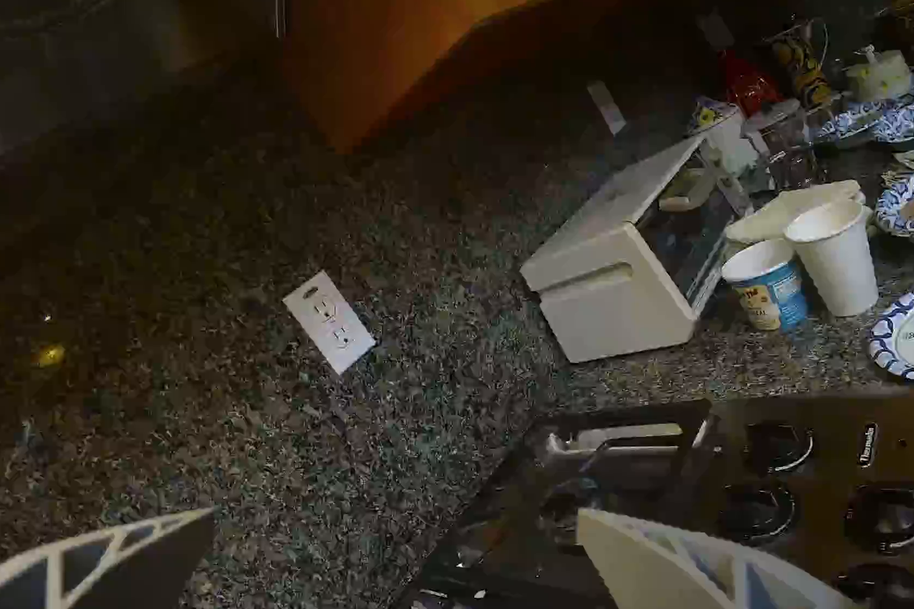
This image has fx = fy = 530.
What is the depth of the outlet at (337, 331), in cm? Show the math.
Actual size ≈ 11.1 cm
Opposite edges: (302, 284), (357, 358)
Apparent size = sqrt((357 - 302)^2 + (358 - 284)^2) = 92 px
Distance from the camera = focal length * actual size / apparent size = 530 * 11.1 / 92 = 63.9 cm
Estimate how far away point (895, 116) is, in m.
0.731
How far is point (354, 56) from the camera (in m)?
0.559
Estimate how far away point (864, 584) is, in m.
0.265
